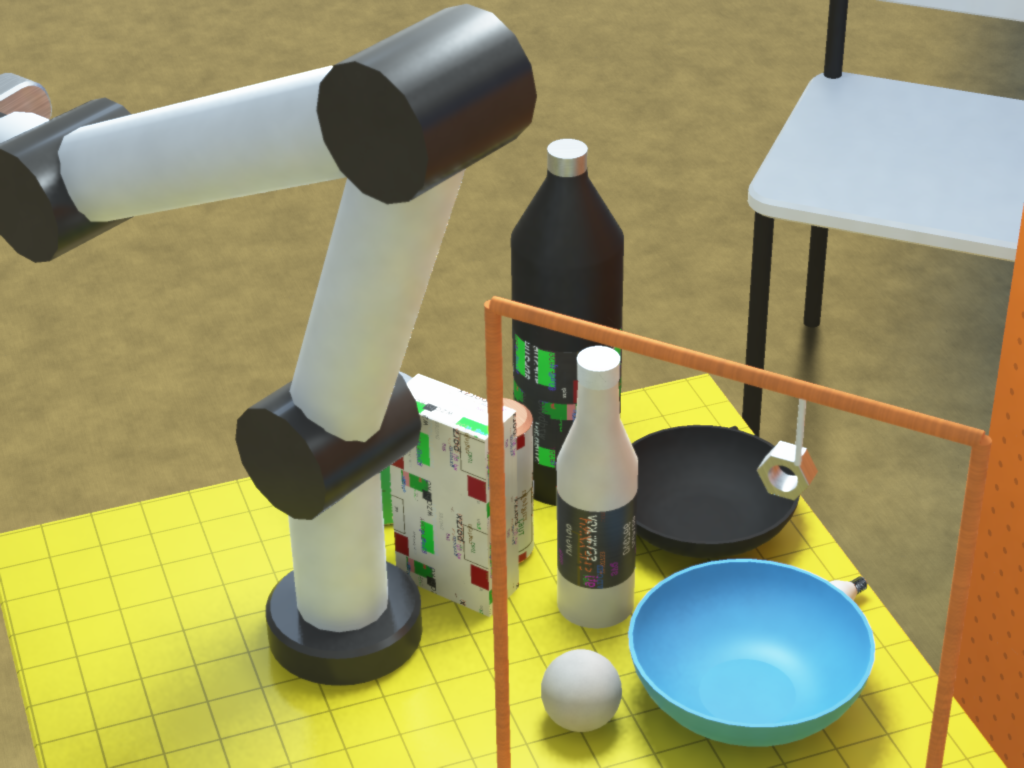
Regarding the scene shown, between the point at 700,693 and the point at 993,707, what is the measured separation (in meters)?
0.742

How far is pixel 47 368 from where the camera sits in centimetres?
335.9

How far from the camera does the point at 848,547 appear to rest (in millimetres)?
2965

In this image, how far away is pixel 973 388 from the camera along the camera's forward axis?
128.97 inches

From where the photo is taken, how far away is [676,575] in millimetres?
1537

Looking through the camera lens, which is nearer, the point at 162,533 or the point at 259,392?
the point at 162,533

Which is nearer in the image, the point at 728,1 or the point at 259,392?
the point at 259,392

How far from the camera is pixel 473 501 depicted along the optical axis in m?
1.527

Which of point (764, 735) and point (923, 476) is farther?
point (923, 476)

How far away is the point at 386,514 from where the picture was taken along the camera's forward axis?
5.469 feet

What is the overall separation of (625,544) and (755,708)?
6.05 inches

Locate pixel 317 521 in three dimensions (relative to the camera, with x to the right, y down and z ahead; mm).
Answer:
(-138, 98, 1465)

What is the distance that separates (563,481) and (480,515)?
7.0 cm

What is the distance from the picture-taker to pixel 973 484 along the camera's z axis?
102.8 cm

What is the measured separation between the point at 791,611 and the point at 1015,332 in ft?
1.715

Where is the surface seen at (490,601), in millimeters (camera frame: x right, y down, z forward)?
(-16, 167, 1578)

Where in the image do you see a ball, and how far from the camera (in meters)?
(581, 690), 1.450 meters

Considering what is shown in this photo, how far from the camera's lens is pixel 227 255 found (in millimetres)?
3632
